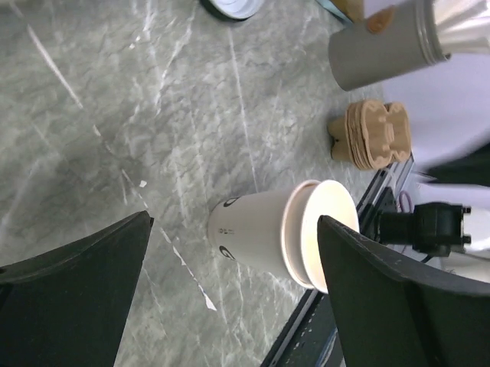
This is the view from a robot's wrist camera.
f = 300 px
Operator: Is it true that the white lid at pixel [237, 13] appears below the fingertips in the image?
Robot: no
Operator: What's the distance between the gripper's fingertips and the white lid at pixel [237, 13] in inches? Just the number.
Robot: 10.7
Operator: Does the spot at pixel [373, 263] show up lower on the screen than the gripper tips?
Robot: yes
